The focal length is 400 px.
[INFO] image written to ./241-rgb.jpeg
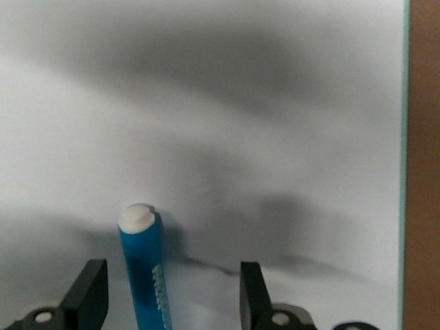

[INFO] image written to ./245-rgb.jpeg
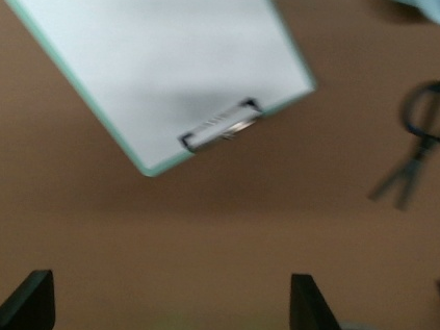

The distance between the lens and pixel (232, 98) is 0.436 metres.
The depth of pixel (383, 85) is 0.435 metres.
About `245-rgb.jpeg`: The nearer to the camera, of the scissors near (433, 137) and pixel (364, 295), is the scissors near (433, 137).
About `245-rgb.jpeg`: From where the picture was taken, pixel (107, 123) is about 0.450 metres away.
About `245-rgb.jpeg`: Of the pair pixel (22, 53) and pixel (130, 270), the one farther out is pixel (130, 270).
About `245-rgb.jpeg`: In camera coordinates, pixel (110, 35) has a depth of 0.402 metres.
